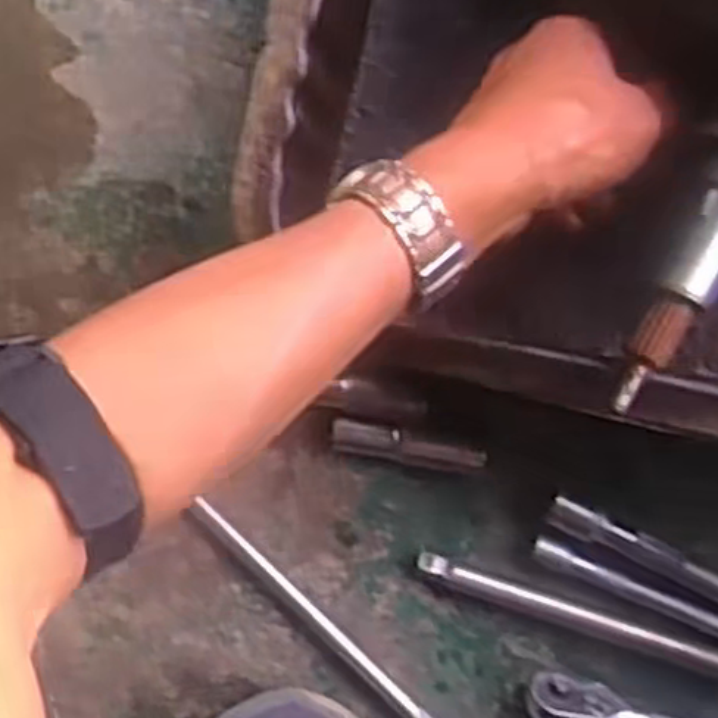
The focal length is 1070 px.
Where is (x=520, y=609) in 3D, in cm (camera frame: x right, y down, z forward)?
(8.4, 13.2, 56.2)

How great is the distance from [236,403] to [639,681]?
0.337m

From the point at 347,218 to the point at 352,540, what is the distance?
26.1 centimetres

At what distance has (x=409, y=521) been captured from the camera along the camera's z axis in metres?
0.574

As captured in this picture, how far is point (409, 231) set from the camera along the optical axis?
0.352m

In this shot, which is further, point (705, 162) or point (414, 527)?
point (414, 527)

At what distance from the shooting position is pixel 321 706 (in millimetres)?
547

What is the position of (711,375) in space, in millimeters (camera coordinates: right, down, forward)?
(173, 9, 545)

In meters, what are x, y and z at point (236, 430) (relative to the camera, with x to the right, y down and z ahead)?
(-0.037, 0.021, 0.316)

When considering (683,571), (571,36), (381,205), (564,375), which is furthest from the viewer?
(683,571)

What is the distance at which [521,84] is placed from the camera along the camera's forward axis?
0.390 m

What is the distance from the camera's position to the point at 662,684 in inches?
21.82

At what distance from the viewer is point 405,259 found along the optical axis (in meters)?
0.352

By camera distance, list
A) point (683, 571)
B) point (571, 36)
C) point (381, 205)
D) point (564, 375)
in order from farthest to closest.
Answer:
point (683, 571), point (564, 375), point (571, 36), point (381, 205)

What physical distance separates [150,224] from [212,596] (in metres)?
0.207

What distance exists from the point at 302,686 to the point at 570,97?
34.8 cm

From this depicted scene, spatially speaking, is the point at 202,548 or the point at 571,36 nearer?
the point at 571,36

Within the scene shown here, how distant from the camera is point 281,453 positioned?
1.882 ft

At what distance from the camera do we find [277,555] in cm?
57.4

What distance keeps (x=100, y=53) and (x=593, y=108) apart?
30.8cm

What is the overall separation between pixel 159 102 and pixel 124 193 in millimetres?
52

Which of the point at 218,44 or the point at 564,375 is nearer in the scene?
the point at 564,375

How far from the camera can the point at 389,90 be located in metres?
0.560
